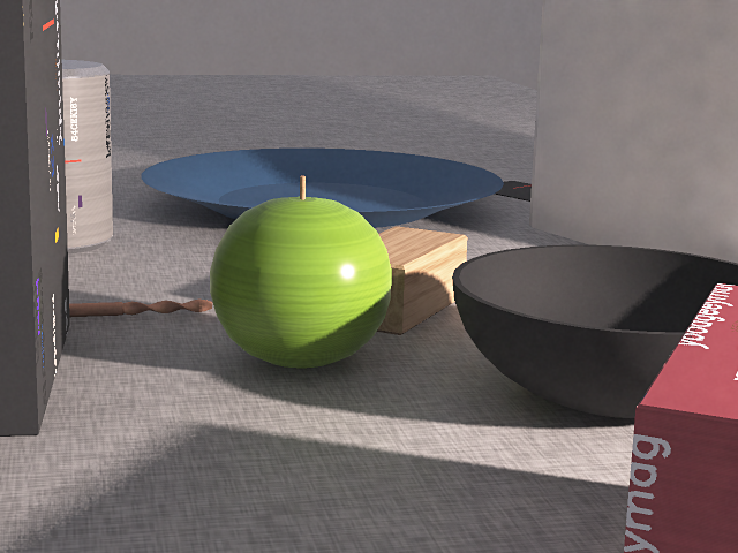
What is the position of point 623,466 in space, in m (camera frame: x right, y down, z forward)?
(0.094, 0.070, 0.481)

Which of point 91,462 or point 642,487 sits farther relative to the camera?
point 91,462

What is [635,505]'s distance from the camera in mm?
323

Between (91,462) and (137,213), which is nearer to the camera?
(91,462)

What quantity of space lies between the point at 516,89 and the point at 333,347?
124.0 cm

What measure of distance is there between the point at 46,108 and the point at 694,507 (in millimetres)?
325

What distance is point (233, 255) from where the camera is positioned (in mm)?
553

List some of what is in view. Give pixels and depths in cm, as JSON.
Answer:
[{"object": "plate", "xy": [326, 180], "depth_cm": 101.0}, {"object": "bowl", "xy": [594, 300], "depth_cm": 61.4}]

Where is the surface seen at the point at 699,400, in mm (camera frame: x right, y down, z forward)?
(82, 31, 322)

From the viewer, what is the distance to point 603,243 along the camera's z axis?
0.828 m

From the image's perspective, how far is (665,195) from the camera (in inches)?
30.59

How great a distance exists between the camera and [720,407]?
0.317 meters

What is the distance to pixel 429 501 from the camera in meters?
0.445

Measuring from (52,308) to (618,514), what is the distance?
0.253 metres

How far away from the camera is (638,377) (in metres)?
0.488

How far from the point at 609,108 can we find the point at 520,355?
0.344 m

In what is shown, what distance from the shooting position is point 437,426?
514 mm
